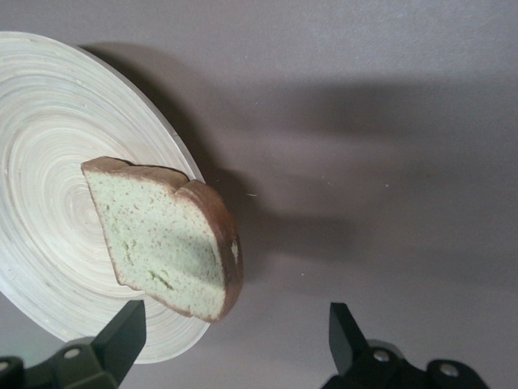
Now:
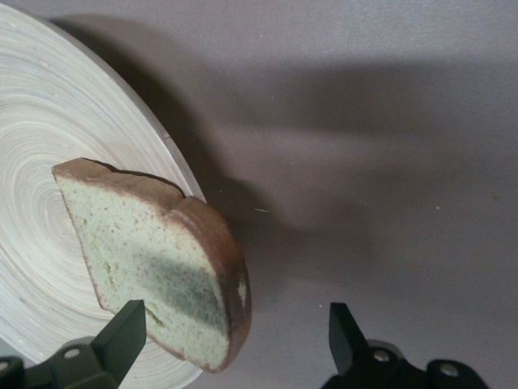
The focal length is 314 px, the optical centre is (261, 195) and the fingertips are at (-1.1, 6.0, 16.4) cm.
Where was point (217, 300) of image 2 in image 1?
[215, 257]
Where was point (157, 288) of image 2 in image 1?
[168, 256]
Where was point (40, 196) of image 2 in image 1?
[66, 191]
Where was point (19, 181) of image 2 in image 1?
[49, 179]
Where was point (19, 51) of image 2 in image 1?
[59, 72]
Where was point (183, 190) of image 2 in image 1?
[188, 176]
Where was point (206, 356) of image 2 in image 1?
[208, 308]
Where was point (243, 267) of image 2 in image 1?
[235, 231]
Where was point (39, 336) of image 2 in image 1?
[63, 316]
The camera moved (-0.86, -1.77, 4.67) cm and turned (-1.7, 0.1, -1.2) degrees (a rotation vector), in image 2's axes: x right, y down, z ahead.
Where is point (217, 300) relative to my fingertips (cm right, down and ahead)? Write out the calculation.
In image 1: (215, 257)
Lens distortion: small
With the camera's turn undone = (215, 257) rotated by (1.7, -0.1, 1.2) degrees = (214, 246)
Disparity in y = 246 - 300 = -54 px
Pixels from centre = 246 - 195 = 51 px
Depth = (focal length * move down - pixels from centre * move ahead) / disparity = (314 * (-1.77) - 51 * 4.67) / (-54) = (-555.78 - 238.17) / (-54) = -793.95 / (-54) = 14.7 cm
Right of the camera = (x - centre x) * depth / focal length = (217 - 261) * 14.7 / 314 = -2.1 cm
Down from the camera = (y - centre y) * depth / focal length = (300 - 195) * 14.7 / 314 = 4.9 cm
Offset = (right, down, depth) - fingertips = (-2.1, 4.9, 14.7) - (-1.1, 6.0, 16.4) = (-1.0, -1.1, -1.7) cm
Would closing now pinch that exact spot? maybe
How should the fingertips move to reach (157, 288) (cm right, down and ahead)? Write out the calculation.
In image 1: (168, 256)
Lens distortion: small
With the camera's turn undone = (168, 256) rotated by (1.7, -0.1, 1.2) degrees = (167, 244)
Disparity in y = 244 - 288 = -44 px
Pixels from centre = 244 - 195 = 49 px
Depth = (focal length * move down - pixels from centre * move ahead) / disparity = (314 * (-1.77) - 49 * 4.67) / (-44) = (-555.78 - 228.83) / (-44) = -784.61 / (-44) = 17.8 cm
Right of the camera = (x - centre x) * depth / focal length = (157 - 261) * 17.8 / 314 = -5.9 cm
Down from the camera = (y - centre y) * depth / focal length = (288 - 195) * 17.8 / 314 = 5.3 cm
Offset = (right, down, depth) - fingertips = (-5.9, 5.3, 17.8) - (-1.1, 6.0, 16.4) = (-4.8, -0.7, 1.4) cm
Would closing now pinch that exact spot? no
